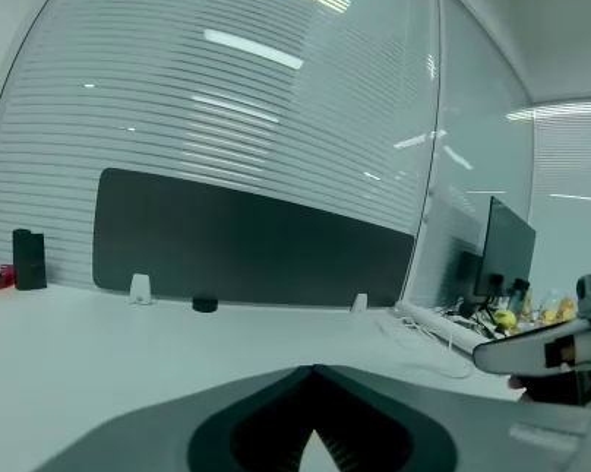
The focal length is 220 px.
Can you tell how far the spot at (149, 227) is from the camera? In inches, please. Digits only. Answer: 15.0
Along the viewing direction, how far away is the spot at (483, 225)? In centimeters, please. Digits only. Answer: 85.2
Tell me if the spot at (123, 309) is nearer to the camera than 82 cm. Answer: yes
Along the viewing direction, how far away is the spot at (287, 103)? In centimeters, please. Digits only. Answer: 47.8
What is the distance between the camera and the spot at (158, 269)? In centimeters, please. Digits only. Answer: 39.6
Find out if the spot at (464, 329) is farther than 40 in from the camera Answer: no
